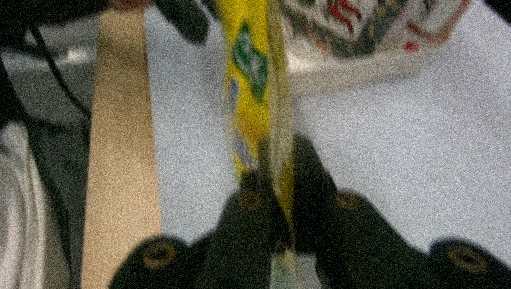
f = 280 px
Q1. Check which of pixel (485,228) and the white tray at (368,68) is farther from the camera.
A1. That's the white tray at (368,68).

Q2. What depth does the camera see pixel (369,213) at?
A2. It's roughly 6.7 cm from the lens.

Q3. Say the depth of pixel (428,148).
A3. Somewhere near 28.7 cm.

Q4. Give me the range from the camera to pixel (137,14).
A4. Looks like 42.2 cm.

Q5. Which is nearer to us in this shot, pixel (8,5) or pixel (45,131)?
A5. Pixel (8,5) is closer.

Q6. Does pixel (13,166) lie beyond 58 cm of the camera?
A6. no

